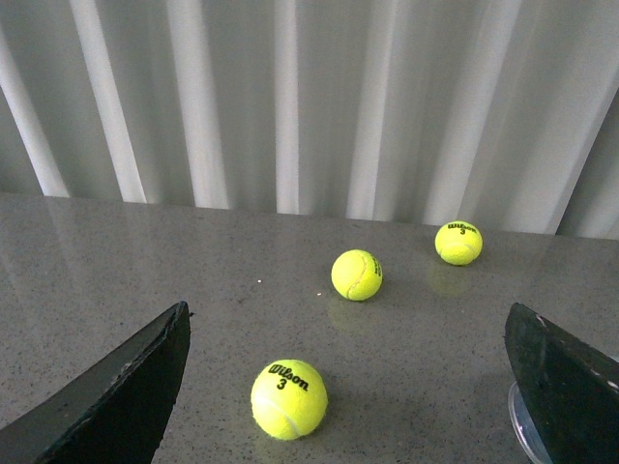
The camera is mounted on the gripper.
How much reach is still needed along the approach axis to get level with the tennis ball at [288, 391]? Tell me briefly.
About 14.2 centimetres, forward only.

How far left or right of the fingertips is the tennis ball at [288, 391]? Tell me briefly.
2.6 centimetres to the left, more or less.

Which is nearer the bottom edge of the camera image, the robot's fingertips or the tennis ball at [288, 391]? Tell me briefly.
The tennis ball at [288, 391] is nearer the bottom of the camera image than the robot's fingertips.

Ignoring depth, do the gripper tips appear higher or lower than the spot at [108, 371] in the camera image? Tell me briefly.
In the camera image, the gripper tips appear higher than the spot at [108, 371].

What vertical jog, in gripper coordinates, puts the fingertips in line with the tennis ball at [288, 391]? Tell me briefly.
It's 21.0 centimetres down.

